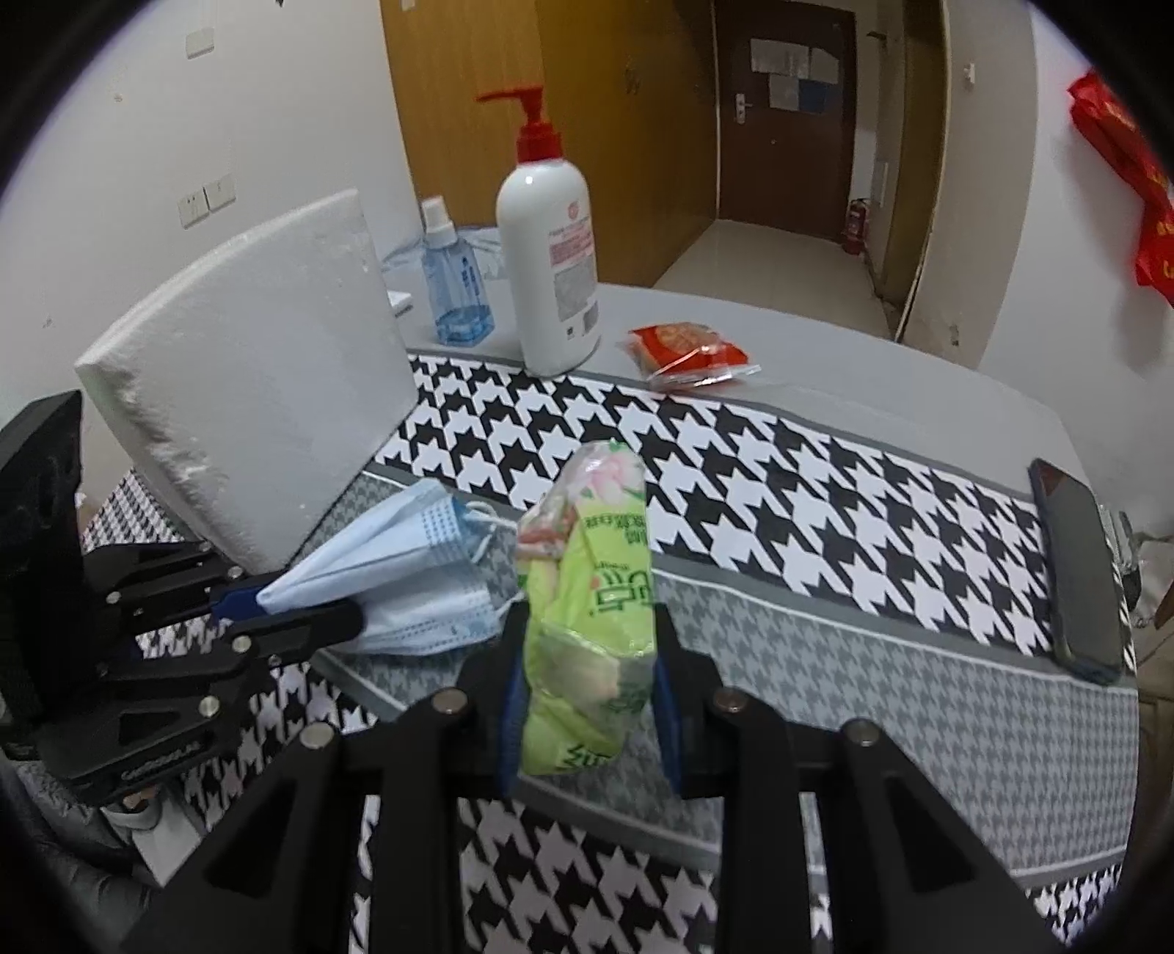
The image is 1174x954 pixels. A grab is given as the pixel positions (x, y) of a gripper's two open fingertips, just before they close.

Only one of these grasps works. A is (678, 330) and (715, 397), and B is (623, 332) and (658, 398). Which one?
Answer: A

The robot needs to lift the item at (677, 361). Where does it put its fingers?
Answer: [[642, 378], [767, 380]]

